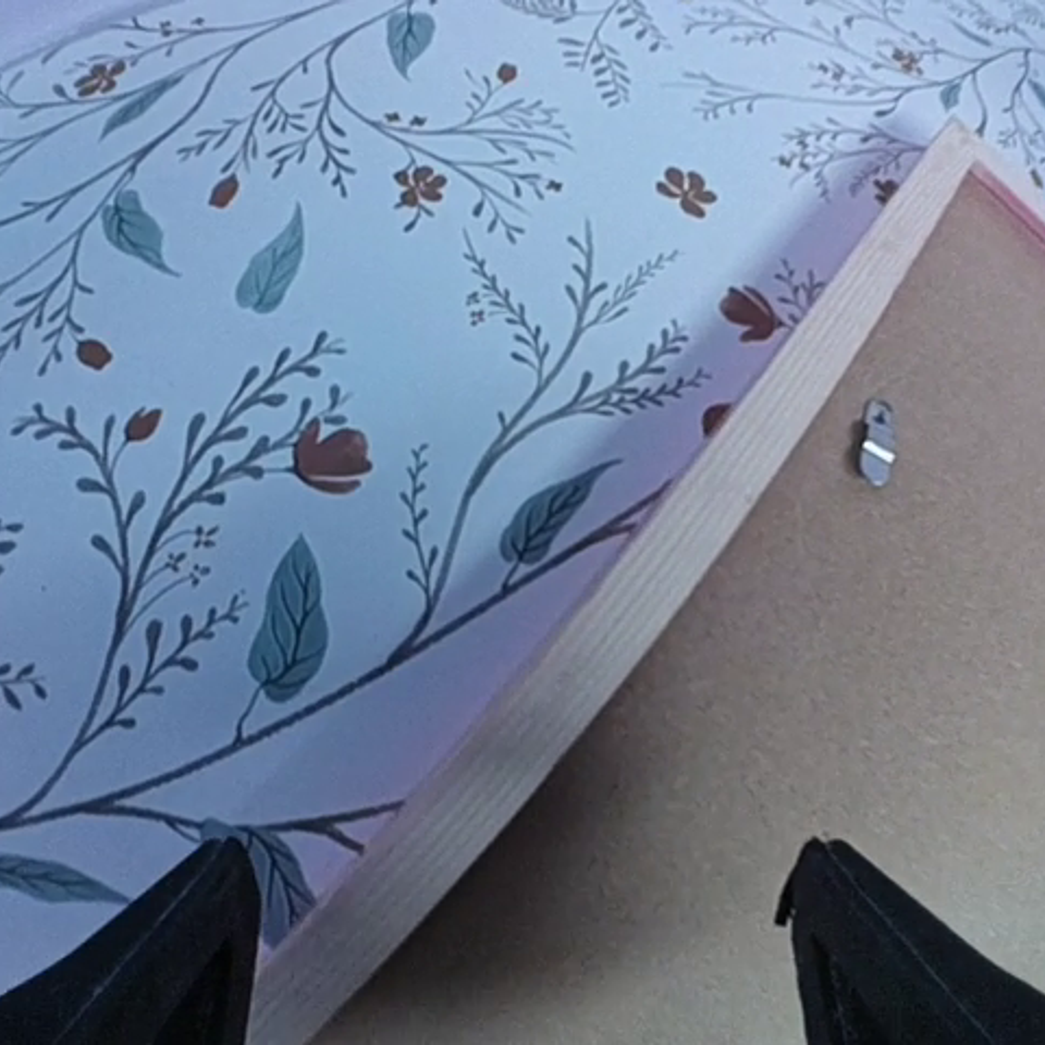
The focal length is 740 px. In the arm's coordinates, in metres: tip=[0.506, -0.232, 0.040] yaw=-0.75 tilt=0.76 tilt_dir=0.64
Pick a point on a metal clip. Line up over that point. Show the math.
Metal clip: pixel (880, 425)
Going straight down, the gripper lands at: (493, 850)
Error right in the picture ~ 0.094 m
Error up in the picture ~ 0.091 m
Picture right, in the arm's axes = (cos(yaw), sin(yaw)) = (cos(-0.75), sin(-0.75)) = (0.732, -0.682)
Picture up, in the arm's axes = (-sin(yaw), cos(yaw)) = (0.682, 0.732)
Move = error right * picture right + error up * picture up = 0.094 * (0.732, -0.682) + 0.091 * (0.682, 0.732) = (0.131, 0.003) m
Goal = tip + move = (0.506, -0.232) + (0.131, 0.003) = (0.637, -0.229) m
Distance to move = sqrt(0.131**2 + 0.003**2) = 0.131 m
Lined up to begin with (within 0.02 m)? 0.131 >= 0.02, so no
